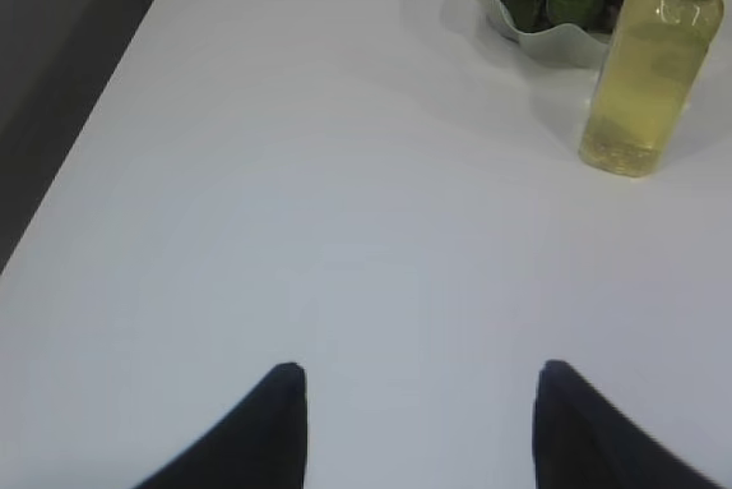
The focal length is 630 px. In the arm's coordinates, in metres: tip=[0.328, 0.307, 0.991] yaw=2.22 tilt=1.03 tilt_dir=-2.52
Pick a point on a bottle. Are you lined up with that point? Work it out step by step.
Bottle: pixel (670, 21)
Spot straight below the gripper: below the image
Offset right in the image: about 0.164 m
Offset up in the image: about 0.300 m
Image right, in the arm's axes = (cos(yaw), sin(yaw)) = (cos(2.22), sin(2.22)) = (-0.605, 0.797)
Image up, in the arm's axes = (-sin(yaw), cos(yaw)) = (-0.797, -0.605)
Move = offset right * image right + offset up * image up = 0.164 * (-0.605, 0.797) + 0.300 * (-0.797, -0.605) = (-0.338, -0.051) m
Target = tip + move = (0.328, 0.307) + (-0.338, -0.051) = (-0.010, 0.256) m
Distance to move = sqrt((-0.338)^2 + (-0.051)^2) = 0.342 m
Lined up (within 0.02 m)? 0.342 >= 0.02, so no
